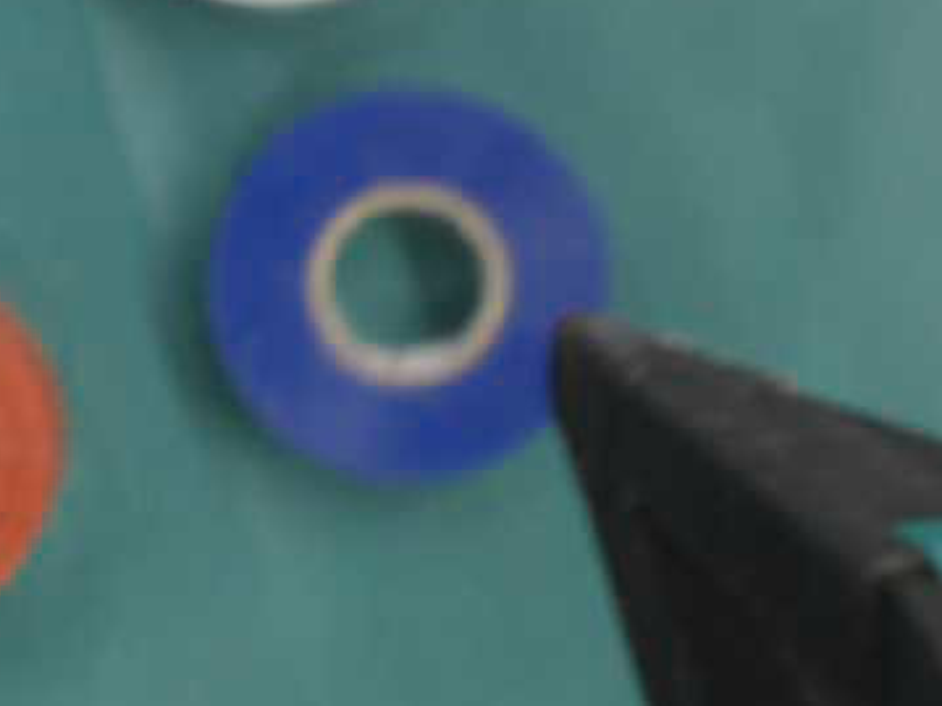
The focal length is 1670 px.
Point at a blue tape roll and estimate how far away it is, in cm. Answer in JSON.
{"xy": [400, 145], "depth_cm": 31.0}
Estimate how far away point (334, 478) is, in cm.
33.2
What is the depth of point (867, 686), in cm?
9.4
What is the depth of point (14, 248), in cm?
33.1
